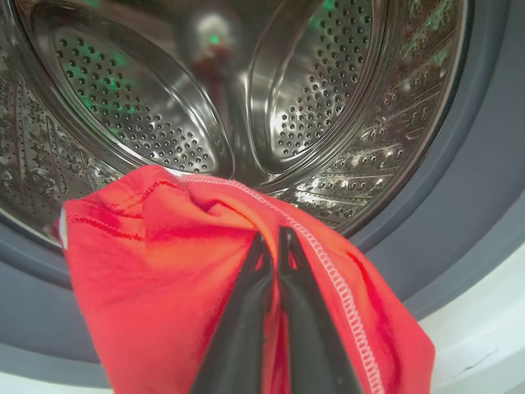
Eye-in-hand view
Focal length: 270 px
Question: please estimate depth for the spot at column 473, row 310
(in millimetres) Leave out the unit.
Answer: 143

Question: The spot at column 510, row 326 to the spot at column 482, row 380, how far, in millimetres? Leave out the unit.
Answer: 57

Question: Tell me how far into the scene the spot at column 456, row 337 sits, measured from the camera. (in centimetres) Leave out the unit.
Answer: 15.7

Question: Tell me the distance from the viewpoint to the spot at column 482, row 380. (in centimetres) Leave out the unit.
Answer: 16.8

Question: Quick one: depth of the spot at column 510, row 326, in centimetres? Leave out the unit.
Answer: 14.5

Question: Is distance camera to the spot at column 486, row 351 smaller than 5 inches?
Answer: no

